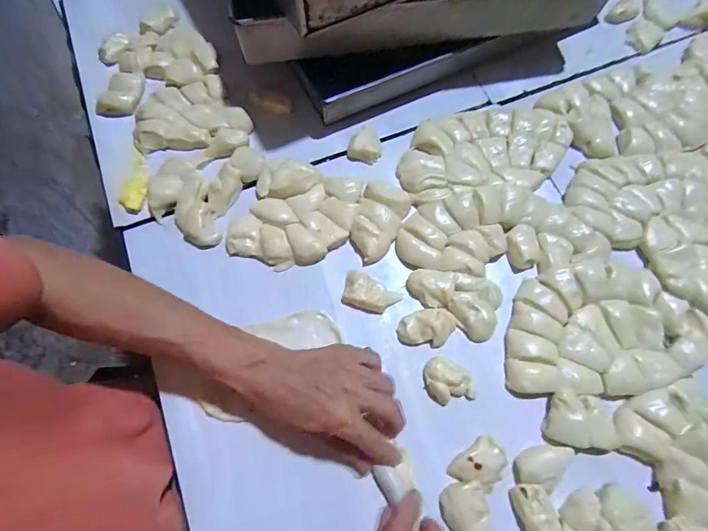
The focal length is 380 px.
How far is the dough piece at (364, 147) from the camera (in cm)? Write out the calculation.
Opposite edges: (369, 126), (369, 164)
Physical span ~ 4.7 cm
Span in pixels = 164 - 126 = 38 px
Depth = focal length * physical span / span in pixels = 380 * 4.7 / 38 = 47.0 cm
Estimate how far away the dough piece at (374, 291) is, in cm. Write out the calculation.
Opposite edges: (346, 276), (401, 299)
Physical span ~ 6.4 cm
Span in pixels = sqrt((401 - 346)**2 + (299 - 276)**2) = 60 px
Depth = focal length * physical span / span in pixels = 380 * 6.4 / 60 = 40.5 cm
